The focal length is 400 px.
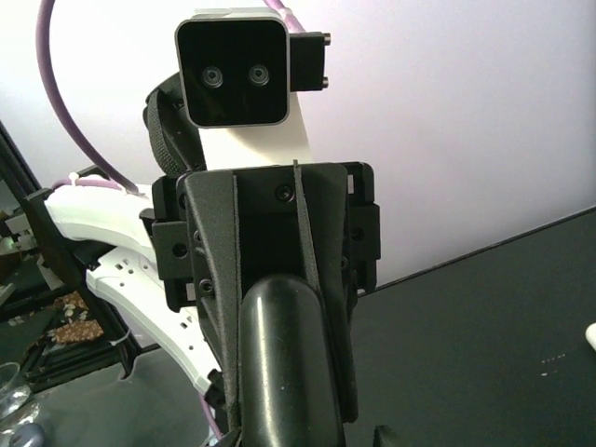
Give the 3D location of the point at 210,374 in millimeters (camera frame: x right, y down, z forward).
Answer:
(-93, 162, 431)

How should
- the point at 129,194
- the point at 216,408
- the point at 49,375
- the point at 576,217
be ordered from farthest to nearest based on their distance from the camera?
the point at 49,375 > the point at 576,217 > the point at 216,408 > the point at 129,194

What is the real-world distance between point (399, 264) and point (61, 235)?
1.908 feet

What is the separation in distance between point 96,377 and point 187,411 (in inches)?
10.24

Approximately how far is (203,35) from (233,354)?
0.116 metres

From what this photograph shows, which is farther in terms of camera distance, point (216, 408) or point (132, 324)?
point (132, 324)

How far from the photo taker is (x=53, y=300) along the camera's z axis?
111.3cm

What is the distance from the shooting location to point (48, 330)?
0.975m

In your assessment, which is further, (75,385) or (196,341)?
(75,385)

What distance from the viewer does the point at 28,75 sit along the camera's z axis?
0.574m

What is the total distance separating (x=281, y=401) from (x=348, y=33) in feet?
2.070

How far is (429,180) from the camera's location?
0.738m

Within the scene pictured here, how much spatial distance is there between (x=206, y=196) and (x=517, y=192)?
790 millimetres

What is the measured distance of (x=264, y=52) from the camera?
0.159 metres

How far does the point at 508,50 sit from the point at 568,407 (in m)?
0.553

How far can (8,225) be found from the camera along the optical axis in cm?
87.3

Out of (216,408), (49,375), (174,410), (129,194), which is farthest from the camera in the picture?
(49,375)

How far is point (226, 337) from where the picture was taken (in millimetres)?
117

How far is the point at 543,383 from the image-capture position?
0.478 metres

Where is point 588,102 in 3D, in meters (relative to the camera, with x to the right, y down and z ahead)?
(0.541, -0.225, 0.741)

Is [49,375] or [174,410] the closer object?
[174,410]

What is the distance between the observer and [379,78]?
0.656 metres

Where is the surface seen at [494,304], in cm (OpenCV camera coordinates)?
(30.3, 12.5, 61.8)
